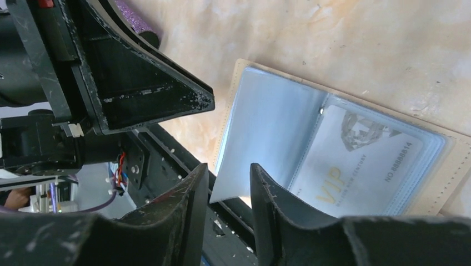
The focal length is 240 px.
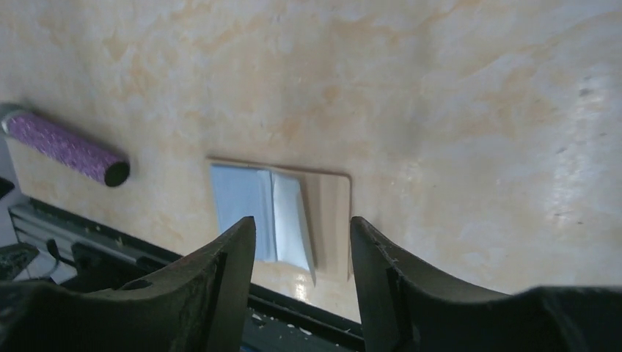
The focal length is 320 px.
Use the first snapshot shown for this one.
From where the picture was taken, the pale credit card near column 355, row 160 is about 6.1 in away.
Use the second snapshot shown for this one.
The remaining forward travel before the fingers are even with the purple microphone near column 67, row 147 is 7.7 in.
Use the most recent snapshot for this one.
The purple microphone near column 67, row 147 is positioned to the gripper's left.
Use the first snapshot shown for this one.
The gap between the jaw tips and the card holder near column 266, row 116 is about 2.3 in.
